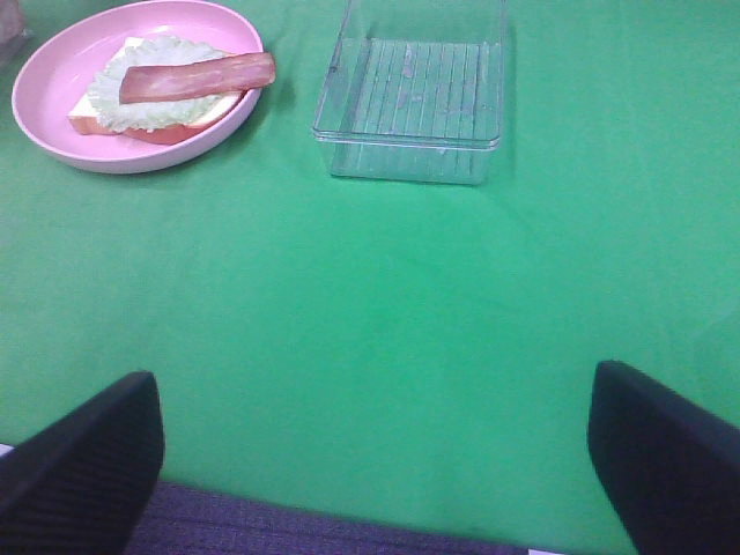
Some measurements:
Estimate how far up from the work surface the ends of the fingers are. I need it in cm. 20.2 cm
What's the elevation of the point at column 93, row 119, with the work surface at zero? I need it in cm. 2.2 cm
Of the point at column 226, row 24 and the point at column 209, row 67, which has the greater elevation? The point at column 209, row 67
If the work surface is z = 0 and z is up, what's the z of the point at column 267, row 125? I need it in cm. 0.0 cm
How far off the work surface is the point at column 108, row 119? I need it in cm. 2.9 cm
